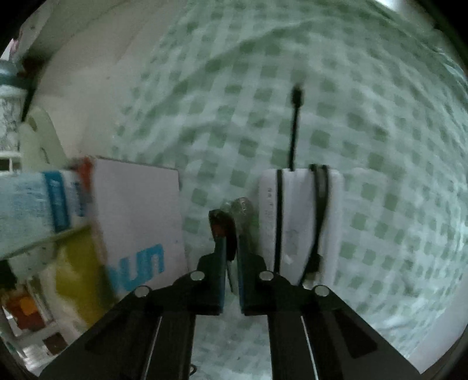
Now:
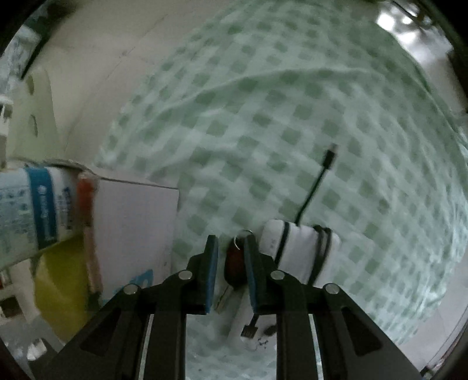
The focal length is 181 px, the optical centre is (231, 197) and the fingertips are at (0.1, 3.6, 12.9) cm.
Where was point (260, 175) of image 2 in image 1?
[244, 135]
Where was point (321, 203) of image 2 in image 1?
[311, 144]
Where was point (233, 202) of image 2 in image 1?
[226, 166]
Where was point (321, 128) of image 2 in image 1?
[289, 79]
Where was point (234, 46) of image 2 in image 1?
[195, 39]
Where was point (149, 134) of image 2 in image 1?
[142, 131]
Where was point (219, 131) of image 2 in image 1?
[199, 110]
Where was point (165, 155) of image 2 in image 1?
[159, 143]
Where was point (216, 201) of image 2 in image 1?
[211, 169]
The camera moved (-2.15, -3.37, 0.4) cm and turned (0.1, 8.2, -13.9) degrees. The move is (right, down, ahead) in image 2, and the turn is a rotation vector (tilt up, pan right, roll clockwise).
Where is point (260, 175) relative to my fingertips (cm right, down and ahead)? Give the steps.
In image 1: (244, 135)
Lens distortion: too large to triangulate
Depth by eye ≈ 14.6 cm
Right of the camera = (x − centre x) × depth ÷ focal length = (260 − 231) × 14.6 ÷ 181 = 2.3 cm
Down from the camera = (y − centre y) × depth ÷ focal length = (175 − 197) × 14.6 ÷ 181 = -1.8 cm
From the fingertips = (right, down, depth) − fingertips = (2.3, -1.8, 14.6) − (0.1, 3.6, 12.9) = (2.2, -5.4, 1.7) cm
Between the fingers? no
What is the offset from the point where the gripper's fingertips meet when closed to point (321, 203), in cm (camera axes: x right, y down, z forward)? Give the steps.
In image 1: (311, 144)
Lens distortion: too large to triangulate
Depth by eye ≈ 14.1 cm
Right of the camera ≈ 7.7 cm
Down from the camera ≈ 0.5 cm
From the fingertips = (right, down, depth) − fingertips = (7.7, 0.5, 14.1) − (0.1, 3.6, 12.9) = (7.6, -3.1, 1.2) cm
Between the fingers? no
